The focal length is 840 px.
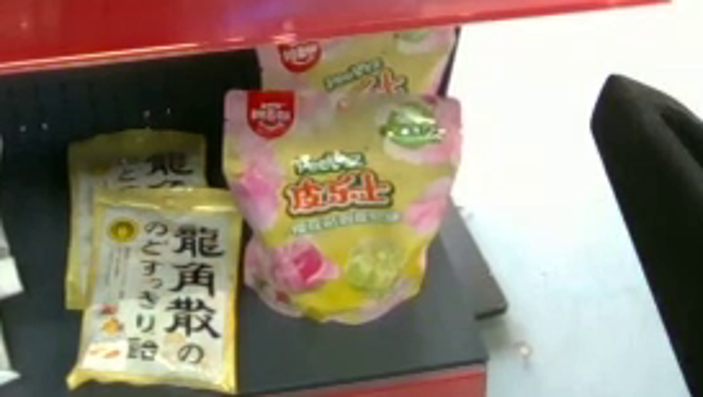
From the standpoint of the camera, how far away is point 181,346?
67.3cm

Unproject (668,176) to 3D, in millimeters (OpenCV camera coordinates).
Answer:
(39, -3, 115)

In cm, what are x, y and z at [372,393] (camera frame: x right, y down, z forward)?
(1.4, 15.6, 70.7)

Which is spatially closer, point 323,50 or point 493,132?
point 323,50

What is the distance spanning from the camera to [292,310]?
726 mm

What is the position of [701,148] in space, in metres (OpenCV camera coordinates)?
(0.044, -0.007, 0.117)

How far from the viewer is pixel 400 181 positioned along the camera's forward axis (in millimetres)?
641

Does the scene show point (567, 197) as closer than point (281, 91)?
No

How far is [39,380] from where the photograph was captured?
65.6 cm

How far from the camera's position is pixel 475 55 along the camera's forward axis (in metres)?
1.703

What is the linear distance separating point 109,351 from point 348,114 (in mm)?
266

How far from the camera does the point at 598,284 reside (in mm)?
1403

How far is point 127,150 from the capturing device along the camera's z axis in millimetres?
803

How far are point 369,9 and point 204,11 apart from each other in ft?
0.236

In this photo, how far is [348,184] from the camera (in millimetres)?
641

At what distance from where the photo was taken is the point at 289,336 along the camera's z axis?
0.715m

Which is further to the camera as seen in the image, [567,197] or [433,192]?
[567,197]

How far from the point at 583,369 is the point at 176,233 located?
0.774 m

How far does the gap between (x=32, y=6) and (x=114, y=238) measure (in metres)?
0.417

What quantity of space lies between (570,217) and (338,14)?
118.0cm

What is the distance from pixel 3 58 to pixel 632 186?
0.927 ft
